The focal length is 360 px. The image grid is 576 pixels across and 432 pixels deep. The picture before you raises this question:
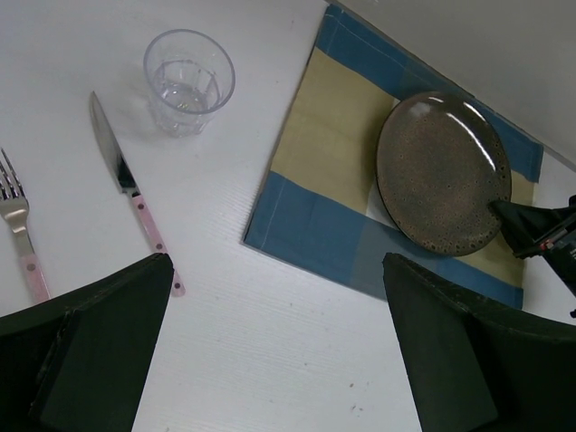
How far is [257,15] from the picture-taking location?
1.518ft

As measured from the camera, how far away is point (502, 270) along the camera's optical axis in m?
0.56

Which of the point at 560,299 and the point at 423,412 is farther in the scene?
the point at 560,299

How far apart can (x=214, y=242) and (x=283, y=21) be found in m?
0.31

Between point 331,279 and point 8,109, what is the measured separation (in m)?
0.39

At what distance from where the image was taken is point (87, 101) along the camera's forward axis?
14.66 inches

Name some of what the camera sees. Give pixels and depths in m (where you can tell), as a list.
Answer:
- placemat (324, 180): 0.461 m
- pink-handled knife (134, 194): 0.375 m
- clear glass (189, 82)
- fork (21, 230): 0.333 m

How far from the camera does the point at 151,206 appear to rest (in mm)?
381

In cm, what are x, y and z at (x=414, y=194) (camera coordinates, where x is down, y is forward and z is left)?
(-3.1, 50.6, -18.1)

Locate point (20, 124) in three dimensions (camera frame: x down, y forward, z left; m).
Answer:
(-0.090, 0.347, 0.262)

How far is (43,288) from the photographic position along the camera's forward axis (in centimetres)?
33.2

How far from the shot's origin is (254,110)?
0.44 metres

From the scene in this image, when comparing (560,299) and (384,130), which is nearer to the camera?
(384,130)

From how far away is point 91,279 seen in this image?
351mm

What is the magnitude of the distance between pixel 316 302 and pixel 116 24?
393mm

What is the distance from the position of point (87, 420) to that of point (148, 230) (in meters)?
0.30

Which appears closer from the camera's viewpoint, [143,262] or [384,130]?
[143,262]

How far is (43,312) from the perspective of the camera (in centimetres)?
8.5
